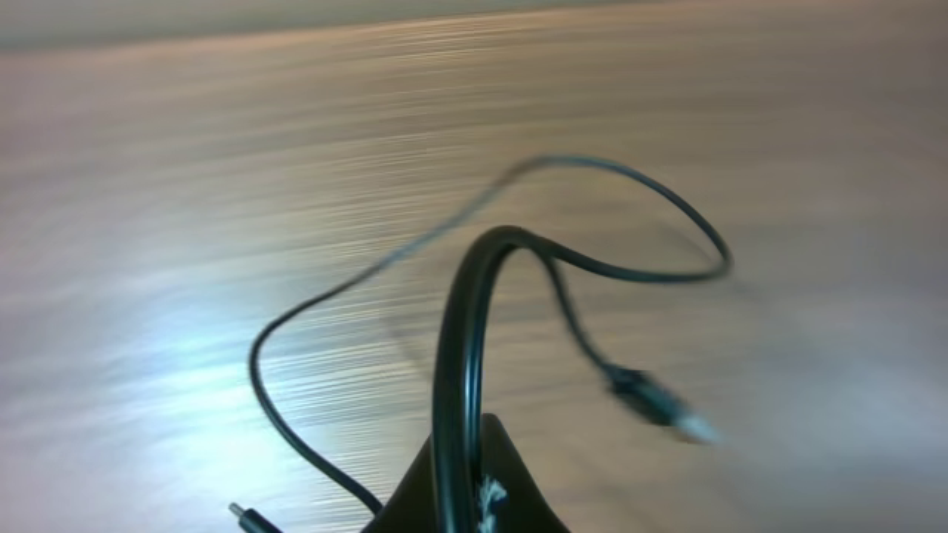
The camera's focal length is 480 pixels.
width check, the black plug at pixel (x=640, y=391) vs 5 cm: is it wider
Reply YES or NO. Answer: NO
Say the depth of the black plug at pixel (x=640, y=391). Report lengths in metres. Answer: ~0.276 m
